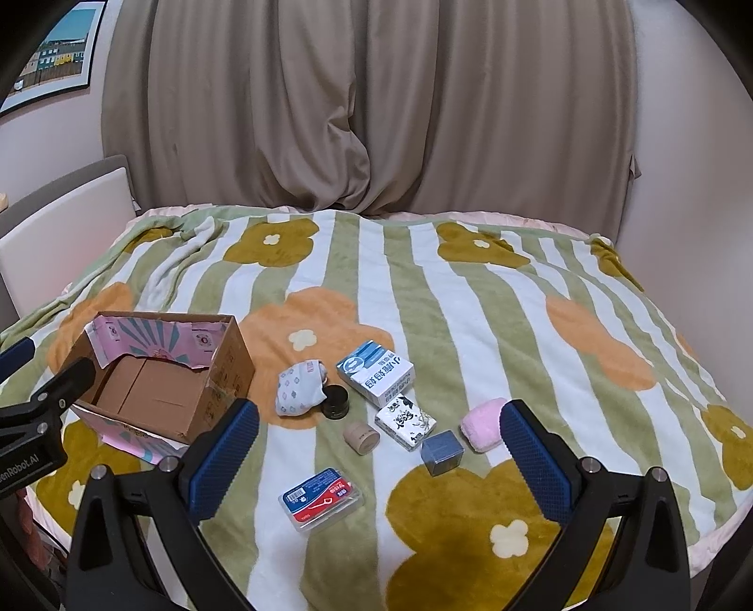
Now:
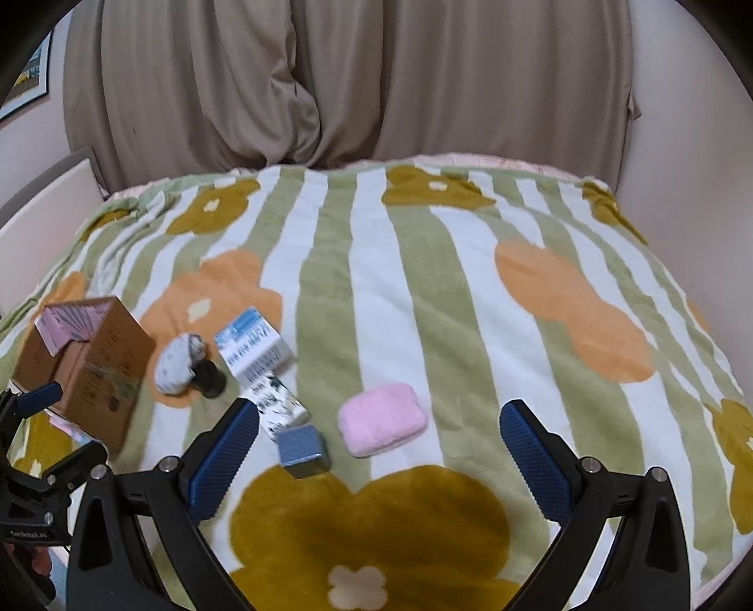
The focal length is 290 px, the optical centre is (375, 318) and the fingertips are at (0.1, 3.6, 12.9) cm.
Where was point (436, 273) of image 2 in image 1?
[508, 320]
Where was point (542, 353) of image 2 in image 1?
[584, 374]
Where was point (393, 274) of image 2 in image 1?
[478, 319]
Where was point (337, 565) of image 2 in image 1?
[493, 526]
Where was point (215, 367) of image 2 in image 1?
[345, 391]
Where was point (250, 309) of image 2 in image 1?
[371, 342]
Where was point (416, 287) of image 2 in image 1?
[497, 330]
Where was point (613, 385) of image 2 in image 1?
[630, 392]
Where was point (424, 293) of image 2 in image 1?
[502, 335]
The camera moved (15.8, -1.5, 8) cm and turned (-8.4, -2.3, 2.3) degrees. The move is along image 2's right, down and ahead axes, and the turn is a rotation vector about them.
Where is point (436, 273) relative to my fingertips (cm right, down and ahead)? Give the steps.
Match in image 1: (508, 320)
Lens distortion: too large to triangulate
Depth by eye ≈ 33.9 cm
Right of the camera ≈ 7.3 cm
Down from the camera ≈ -5.4 cm
From the fingertips = (right, down, depth) - fingertips = (7.3, -5.4, 33.9) - (0.1, 3.6, 12.9) = (7.2, -9.0, 21.0) cm
Is that point where the fingertips would close? no
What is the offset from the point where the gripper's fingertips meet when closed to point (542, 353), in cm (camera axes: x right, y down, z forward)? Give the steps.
Match in image 1: (584, 374)
Lens distortion: too large to triangulate
Depth by eye ≈ 26.3 cm
Right of the camera ≈ 17.4 cm
Down from the camera ≈ 3.6 cm
From the fingertips = (right, down, depth) - fingertips = (17.4, 3.6, 26.3) - (0.1, 3.6, 12.9) = (17.3, 0.0, 13.4) cm
Is that point where the fingertips would close? no
